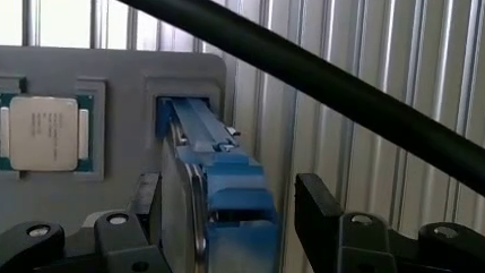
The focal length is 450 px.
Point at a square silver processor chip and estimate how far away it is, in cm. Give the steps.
Location: (42, 122)
Opposite edges: (43, 96), (43, 170)
Size in pixels = 170 - 96 = 74 px
Physical size: about 4.2 cm
Distance = focal length * physical size / size in pixels = 450 * 4.2 / 74 = 25.5 cm
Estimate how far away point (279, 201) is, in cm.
28.5
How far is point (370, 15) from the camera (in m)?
0.28
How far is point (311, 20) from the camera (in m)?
0.28
